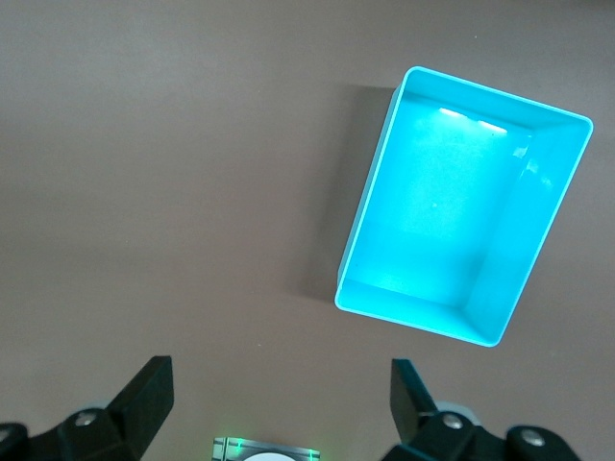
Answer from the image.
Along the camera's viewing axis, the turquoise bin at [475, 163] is 21.8 in out.
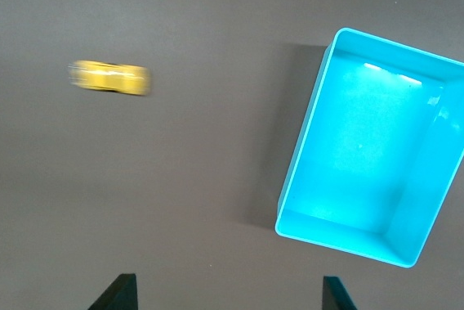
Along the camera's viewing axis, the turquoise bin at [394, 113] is 21.8 in out.
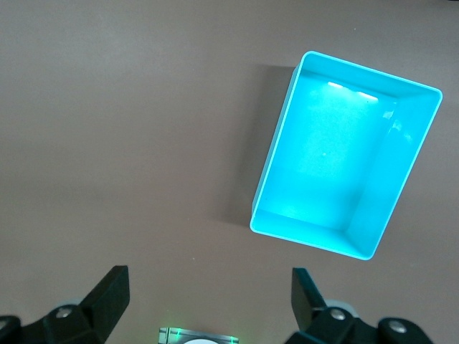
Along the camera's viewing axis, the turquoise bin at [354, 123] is 21.9 in out.
